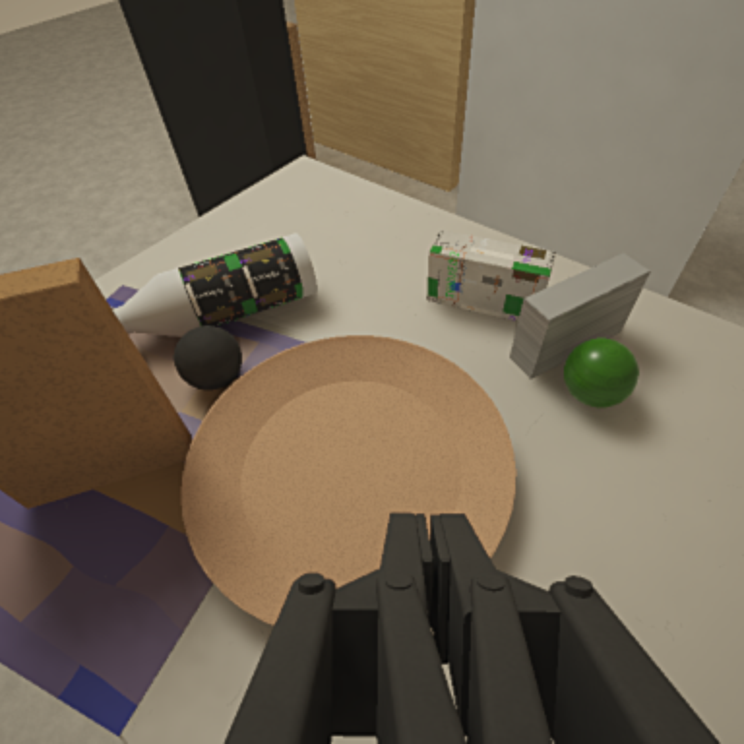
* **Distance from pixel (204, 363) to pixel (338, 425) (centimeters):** 12.2cm
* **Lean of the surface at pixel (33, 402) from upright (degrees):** 0°
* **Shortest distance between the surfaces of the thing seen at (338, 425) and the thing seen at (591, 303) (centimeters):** 5.7cm
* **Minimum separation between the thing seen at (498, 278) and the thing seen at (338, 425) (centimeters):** 8.3cm
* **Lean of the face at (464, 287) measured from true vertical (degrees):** 0°
